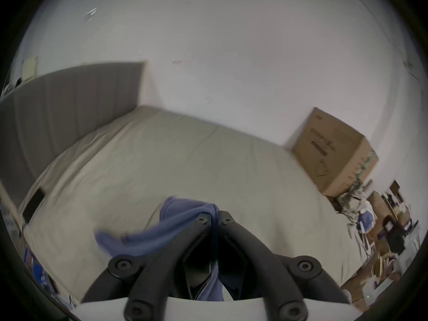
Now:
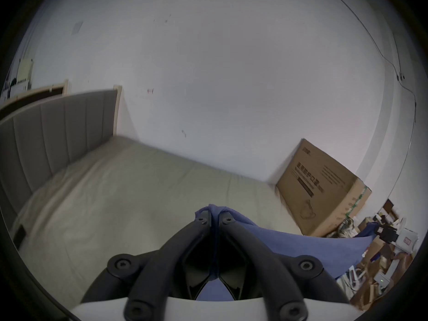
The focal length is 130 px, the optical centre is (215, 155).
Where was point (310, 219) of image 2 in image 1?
[324, 176]
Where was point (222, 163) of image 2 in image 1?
[243, 126]
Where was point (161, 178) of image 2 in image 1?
[193, 134]
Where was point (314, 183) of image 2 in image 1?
[327, 144]
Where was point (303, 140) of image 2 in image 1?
[315, 108]
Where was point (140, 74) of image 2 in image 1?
[165, 47]
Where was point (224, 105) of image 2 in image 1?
[245, 74]
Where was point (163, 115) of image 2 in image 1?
[188, 83]
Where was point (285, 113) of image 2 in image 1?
[298, 83]
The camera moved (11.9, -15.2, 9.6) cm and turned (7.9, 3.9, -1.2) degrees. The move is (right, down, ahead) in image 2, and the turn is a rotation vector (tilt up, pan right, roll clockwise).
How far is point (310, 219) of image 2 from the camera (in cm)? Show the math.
Match in image 1: (324, 176)
Lens distortion: too large to triangulate
Estimated depth ≈ 63.3 cm
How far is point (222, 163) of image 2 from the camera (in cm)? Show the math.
Match in image 1: (243, 126)
Lens distortion: small
Corrected for the turn = (243, 126) rotated by (-7.9, -3.9, 1.2) degrees = (234, 145)
Shift in y = 145 - 163 = -18 px
Pixels from centre = 145 - 155 = -10 px
Depth = (focal length · move down - pixels from centre · move ahead) / shift = (130 · (-15.2) - (-10) · 9.6) / (-18) = (-1976 - (-96)) / (-18) = -1880 / (-18) = 104.4 cm
